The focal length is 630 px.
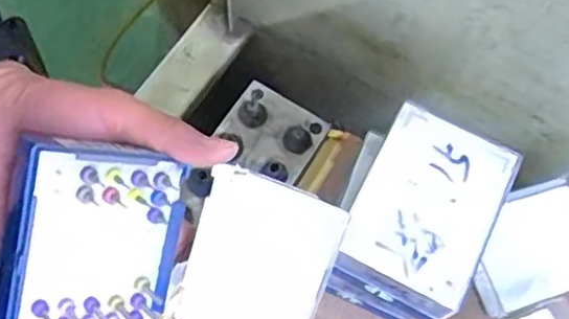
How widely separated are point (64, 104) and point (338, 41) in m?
0.319

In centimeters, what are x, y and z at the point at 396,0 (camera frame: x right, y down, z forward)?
(8.5, -12.0, 47.9)

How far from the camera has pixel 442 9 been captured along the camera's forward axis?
1.515 ft

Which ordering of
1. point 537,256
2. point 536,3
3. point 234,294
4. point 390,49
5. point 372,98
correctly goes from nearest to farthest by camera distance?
point 234,294 → point 536,3 → point 537,256 → point 390,49 → point 372,98

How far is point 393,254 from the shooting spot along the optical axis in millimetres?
344

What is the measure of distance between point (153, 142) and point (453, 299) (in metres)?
0.180

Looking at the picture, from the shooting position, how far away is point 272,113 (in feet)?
1.674

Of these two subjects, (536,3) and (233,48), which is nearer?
(536,3)

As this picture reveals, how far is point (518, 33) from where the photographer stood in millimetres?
440

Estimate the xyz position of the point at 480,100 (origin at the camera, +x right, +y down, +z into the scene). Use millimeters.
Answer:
(165, -49, 531)

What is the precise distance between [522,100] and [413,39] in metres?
0.099

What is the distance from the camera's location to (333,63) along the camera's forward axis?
0.601m

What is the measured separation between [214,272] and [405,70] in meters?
0.286

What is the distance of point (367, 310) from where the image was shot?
0.429 meters

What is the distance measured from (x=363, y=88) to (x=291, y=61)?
0.080 meters

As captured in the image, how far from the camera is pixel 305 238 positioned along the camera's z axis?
1.077 ft

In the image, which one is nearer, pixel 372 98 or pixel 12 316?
pixel 12 316

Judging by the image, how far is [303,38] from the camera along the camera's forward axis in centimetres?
59.7

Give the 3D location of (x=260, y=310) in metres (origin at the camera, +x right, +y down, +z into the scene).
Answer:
(-0.013, 0.085, 0.347)

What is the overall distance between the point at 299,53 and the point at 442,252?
0.322 meters

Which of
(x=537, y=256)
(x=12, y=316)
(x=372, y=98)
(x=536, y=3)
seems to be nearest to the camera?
(x=12, y=316)

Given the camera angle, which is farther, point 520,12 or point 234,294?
point 520,12

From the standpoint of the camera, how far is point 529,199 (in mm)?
483
